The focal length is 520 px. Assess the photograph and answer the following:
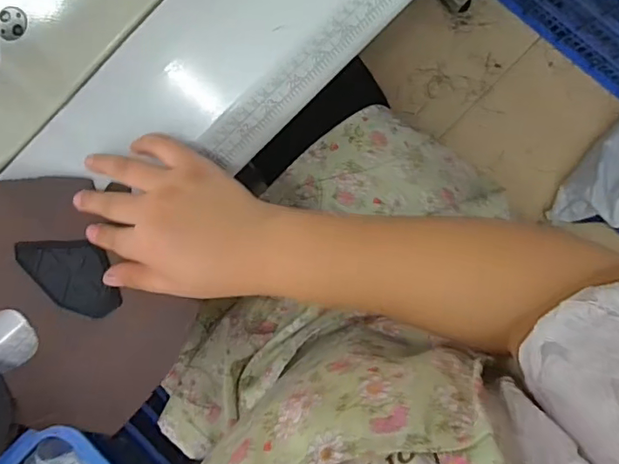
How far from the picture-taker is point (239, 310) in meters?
0.532

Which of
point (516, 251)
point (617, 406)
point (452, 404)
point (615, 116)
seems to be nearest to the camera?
point (617, 406)

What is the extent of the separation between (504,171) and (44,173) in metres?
0.869

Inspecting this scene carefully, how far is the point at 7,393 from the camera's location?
38.1cm

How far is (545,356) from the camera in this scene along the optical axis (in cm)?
27.8

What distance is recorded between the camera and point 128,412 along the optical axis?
0.410m

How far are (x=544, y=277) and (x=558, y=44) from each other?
2.767ft

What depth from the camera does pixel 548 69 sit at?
978mm

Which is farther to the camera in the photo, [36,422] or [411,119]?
[411,119]

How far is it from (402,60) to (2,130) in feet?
2.822

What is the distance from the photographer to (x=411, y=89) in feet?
3.487

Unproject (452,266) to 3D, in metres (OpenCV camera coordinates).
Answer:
(0.086, 0.019, 0.326)

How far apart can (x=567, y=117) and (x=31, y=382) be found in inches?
37.23

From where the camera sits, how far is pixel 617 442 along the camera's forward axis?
226mm

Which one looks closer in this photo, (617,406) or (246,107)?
(617,406)

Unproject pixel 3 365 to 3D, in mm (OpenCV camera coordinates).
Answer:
(-240, 104, 397)

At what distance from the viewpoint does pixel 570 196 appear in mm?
992

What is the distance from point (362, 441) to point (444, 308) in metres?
0.104

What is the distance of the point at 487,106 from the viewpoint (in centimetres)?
100.8

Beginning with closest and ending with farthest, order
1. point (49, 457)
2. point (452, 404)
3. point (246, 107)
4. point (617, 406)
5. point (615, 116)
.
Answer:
point (617, 406) → point (452, 404) → point (246, 107) → point (49, 457) → point (615, 116)

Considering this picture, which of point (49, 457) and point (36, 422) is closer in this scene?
point (36, 422)

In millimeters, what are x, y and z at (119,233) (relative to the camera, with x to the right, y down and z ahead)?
(-129, 0, 341)

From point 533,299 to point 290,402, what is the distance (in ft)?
0.488
